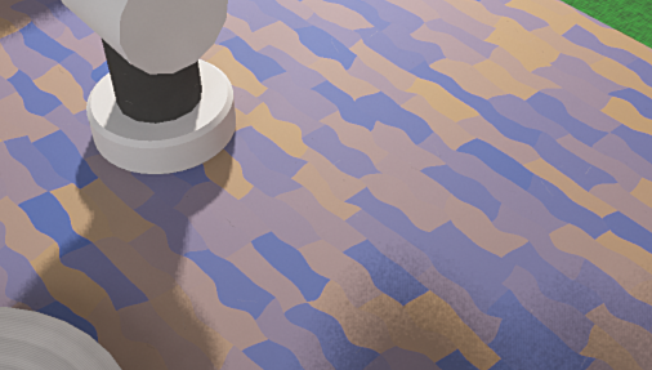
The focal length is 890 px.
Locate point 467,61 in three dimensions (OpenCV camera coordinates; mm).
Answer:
(127, -111, 793)

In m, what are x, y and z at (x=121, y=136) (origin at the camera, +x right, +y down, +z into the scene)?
(-0.153, -0.037, 0.678)

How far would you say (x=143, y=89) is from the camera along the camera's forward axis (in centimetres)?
66.4

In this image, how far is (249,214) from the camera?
2.186ft

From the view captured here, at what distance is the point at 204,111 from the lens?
0.696 m

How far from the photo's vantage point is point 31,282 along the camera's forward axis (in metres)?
0.625

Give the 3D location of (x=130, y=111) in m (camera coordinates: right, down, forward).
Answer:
(-0.149, -0.056, 0.686)

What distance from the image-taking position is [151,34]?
60.9 centimetres

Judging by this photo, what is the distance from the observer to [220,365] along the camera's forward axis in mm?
574

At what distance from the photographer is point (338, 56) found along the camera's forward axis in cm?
80.1

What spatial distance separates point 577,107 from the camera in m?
0.746

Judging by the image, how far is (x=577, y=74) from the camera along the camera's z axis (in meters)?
0.778
